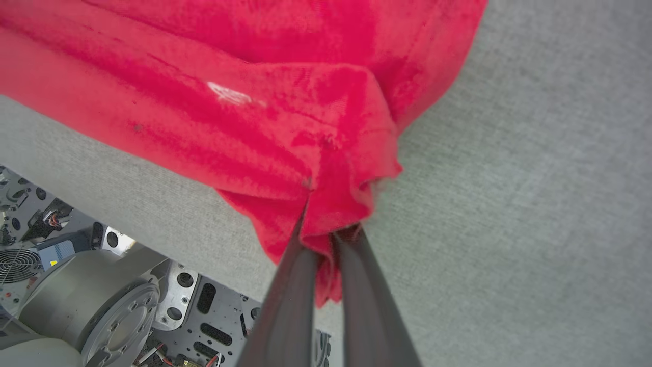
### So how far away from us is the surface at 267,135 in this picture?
106 mm.

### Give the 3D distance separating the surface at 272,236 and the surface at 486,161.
96 mm.

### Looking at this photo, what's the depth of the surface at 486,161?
98 mm.

